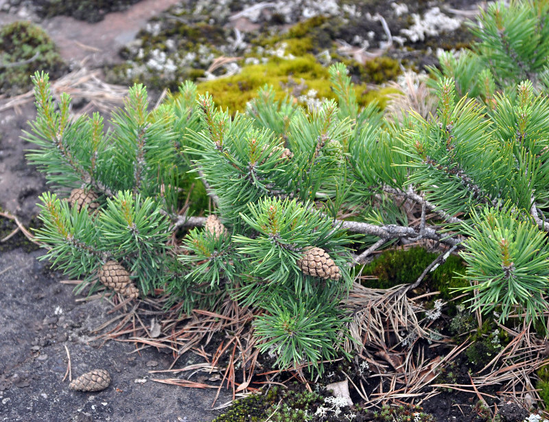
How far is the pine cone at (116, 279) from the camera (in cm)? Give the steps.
Edge pixels: (102, 264), (136, 298)
Actual span ≈ 21.8 cm
Span in pixels = √((136 − 102)² + (298 − 264)²) = 48 px
Focal length ≈ 470 px
Depth = focal length × actual span ÷ span in pixels = 470 × 21.8 ÷ 48 = 213.5 cm
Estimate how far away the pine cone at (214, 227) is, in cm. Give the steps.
Edge pixels: (211, 214), (225, 235)
Actual span ≈ 11.2 cm
Span in pixels = √((225 − 211)² + (235 − 214)²) = 25 px
Depth = focal length × actual span ÷ span in pixels = 470 × 11.2 ÷ 25 = 210.6 cm
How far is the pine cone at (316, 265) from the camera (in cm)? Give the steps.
Edge pixels: (297, 262), (340, 274)
Actual span ≈ 17.7 cm
Span in pixels = √((340 − 297)² + (274 − 262)²) = 45 px
Depth = focal length × actual span ÷ span in pixels = 470 × 17.7 ÷ 45 = 184.9 cm
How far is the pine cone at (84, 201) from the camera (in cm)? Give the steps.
Edge pixels: (68, 198), (97, 198)
Actual span ≈ 14.5 cm
Span in pixels = 97 − 68 = 29 px
Depth = focal length × actual span ÷ span in pixels = 470 × 14.5 ÷ 29 = 235.0 cm
